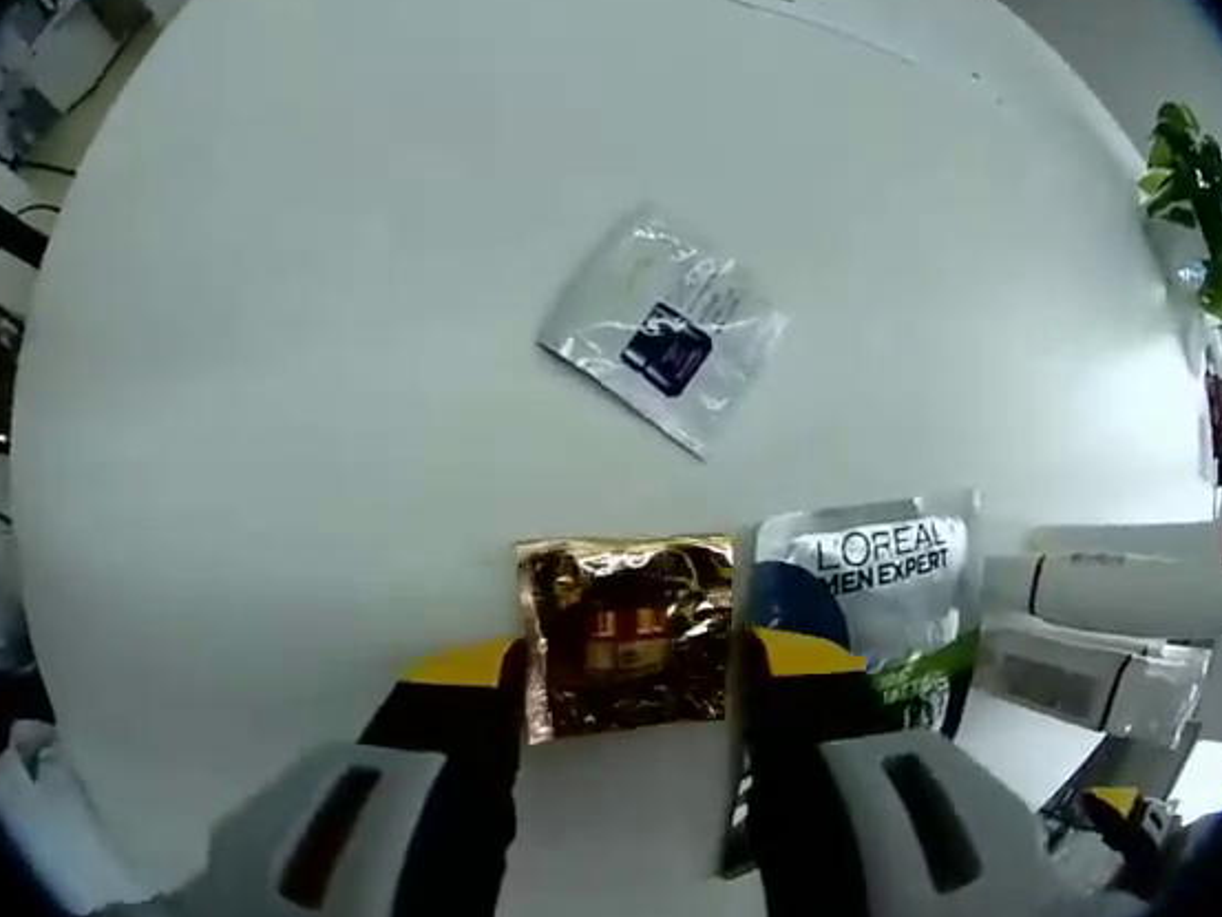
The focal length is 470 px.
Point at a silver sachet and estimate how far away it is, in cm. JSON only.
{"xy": [661, 334], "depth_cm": 14.0}
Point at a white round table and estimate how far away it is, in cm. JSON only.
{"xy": [314, 228], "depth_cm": 13.2}
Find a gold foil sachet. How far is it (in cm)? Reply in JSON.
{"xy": [628, 637], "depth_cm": 12.7}
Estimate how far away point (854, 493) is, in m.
0.143
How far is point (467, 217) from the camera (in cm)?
13.8
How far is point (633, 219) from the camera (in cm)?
14.5
